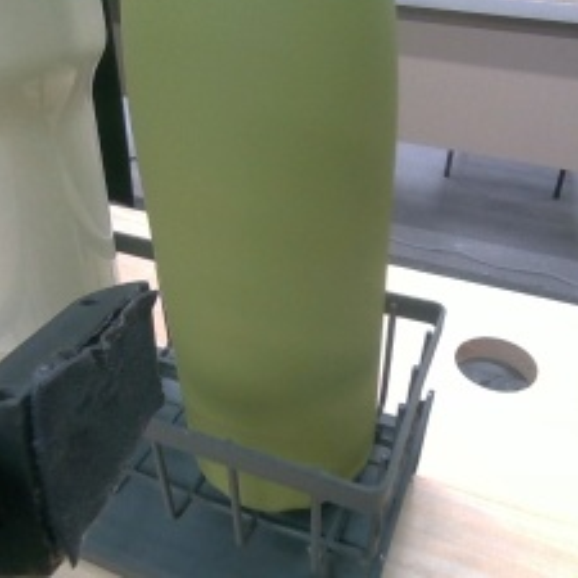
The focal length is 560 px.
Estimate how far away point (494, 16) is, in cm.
130.0
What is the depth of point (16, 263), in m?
0.181
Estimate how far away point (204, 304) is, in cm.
14.7
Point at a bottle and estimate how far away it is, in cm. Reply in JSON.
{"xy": [265, 219], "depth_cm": 13.1}
